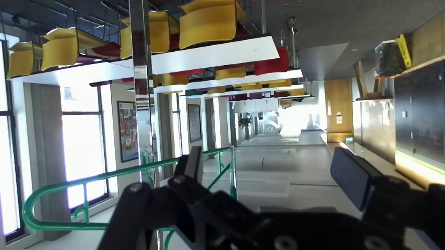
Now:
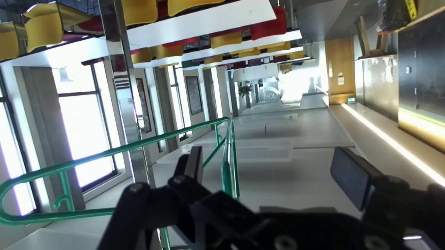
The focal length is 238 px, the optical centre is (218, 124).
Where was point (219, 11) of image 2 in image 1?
[227, 48]
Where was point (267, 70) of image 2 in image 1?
[268, 104]
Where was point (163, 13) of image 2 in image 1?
[175, 45]
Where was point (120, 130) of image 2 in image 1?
[117, 153]
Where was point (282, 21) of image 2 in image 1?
[285, 60]
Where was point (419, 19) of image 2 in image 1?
[413, 68]
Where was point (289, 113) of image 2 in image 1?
[287, 148]
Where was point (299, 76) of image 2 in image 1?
[298, 112]
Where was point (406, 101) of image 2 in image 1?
[403, 144]
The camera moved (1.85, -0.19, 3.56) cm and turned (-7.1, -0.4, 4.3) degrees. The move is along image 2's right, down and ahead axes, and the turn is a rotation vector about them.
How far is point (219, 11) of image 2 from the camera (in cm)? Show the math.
Same point in image 1: (227, 48)
Lens distortion: small
Without the rotation = (227, 48) rotated by (7.1, 0.4, -4.3) degrees = (222, 13)
Parallax in x = 222 − 219 = 3 px, too small to triangulate
Depth by eye ≈ 185.5 cm
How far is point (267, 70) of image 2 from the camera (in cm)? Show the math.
Same point in image 1: (268, 104)
Lens distortion: small
Without the rotation = (268, 104) rotated by (7.1, 0.4, -4.3) degrees = (268, 70)
Parallax in x = 268 − 267 = 1 px, too small to triangulate
Depth by eye ≈ 655.7 cm
